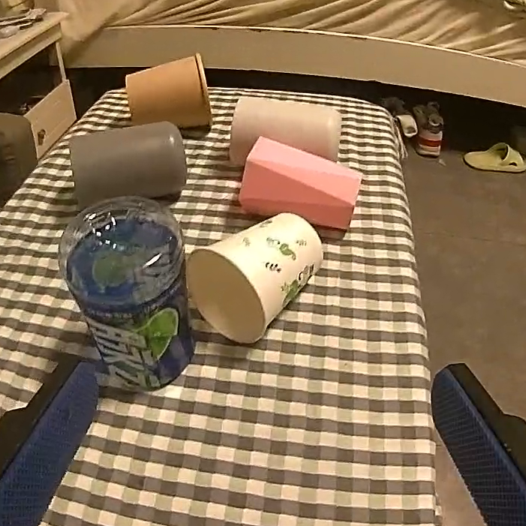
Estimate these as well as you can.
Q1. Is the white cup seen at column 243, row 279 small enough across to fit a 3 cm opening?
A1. no

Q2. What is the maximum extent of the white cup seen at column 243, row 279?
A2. 9.8 cm

